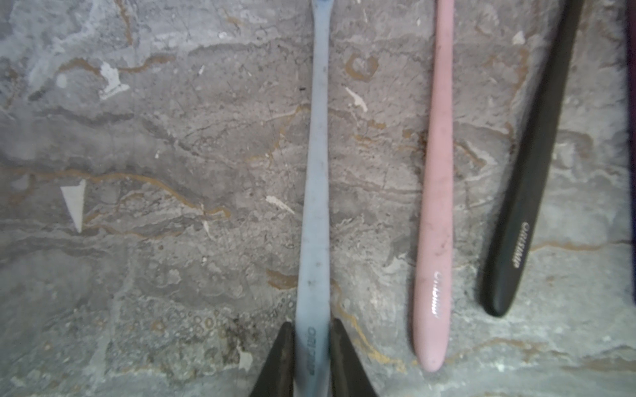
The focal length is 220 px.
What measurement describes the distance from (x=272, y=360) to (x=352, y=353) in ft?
0.087

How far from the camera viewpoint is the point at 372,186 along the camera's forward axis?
0.320 feet

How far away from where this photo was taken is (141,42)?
0.297 feet

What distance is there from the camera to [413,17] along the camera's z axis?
97 mm

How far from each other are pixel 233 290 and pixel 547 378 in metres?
0.152

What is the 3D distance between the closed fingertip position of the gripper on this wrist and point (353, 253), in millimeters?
35

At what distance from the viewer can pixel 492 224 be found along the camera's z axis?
0.101m

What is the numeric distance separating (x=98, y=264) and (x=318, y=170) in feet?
0.321

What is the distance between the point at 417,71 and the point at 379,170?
1.72 inches

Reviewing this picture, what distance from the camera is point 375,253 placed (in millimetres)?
98

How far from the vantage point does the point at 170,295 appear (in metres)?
0.094

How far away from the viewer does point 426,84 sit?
0.097m

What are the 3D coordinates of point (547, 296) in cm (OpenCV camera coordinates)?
(11.1, 4.1, 10.4)

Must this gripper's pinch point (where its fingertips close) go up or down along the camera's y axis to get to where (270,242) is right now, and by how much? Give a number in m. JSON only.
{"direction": "up", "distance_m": 0.035}

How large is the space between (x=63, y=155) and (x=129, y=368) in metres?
0.087

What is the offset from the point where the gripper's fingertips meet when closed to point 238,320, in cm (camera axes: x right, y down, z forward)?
(-3.2, -0.3, 0.0)

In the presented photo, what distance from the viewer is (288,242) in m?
0.096

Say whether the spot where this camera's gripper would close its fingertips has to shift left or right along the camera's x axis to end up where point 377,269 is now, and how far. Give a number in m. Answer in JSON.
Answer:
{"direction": "right", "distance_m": 0.029}

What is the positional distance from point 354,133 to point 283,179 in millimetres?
36

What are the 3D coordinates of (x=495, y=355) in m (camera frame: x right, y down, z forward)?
(0.085, 0.066, 0.103)

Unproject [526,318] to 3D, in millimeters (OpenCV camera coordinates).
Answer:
(100, 51, 104)

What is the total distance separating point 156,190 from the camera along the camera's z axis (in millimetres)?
92
